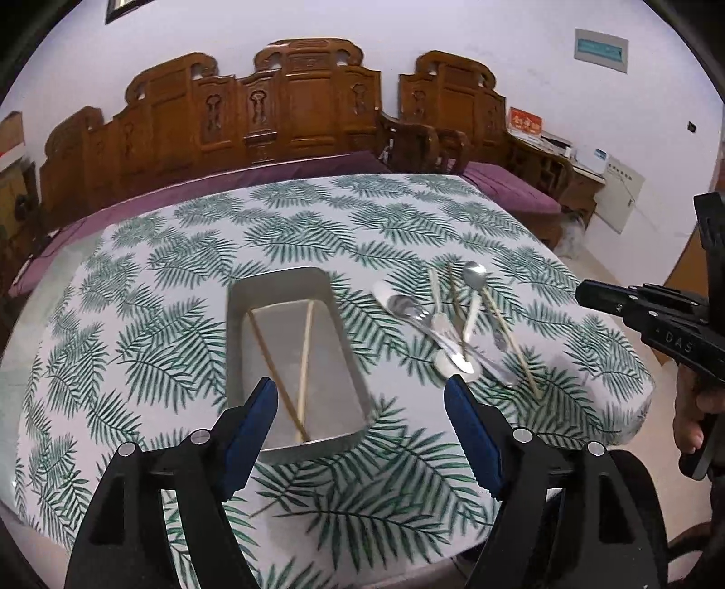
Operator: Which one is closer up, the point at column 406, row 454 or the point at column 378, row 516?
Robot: The point at column 378, row 516
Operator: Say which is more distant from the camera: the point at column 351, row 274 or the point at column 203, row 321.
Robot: The point at column 351, row 274
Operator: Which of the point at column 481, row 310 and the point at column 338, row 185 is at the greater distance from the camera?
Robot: The point at column 338, row 185
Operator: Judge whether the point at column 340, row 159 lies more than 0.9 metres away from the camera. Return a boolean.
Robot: True
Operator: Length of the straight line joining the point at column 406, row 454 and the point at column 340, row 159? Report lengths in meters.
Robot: 1.24 metres
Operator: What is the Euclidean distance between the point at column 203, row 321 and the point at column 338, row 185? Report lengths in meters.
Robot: 0.49 metres
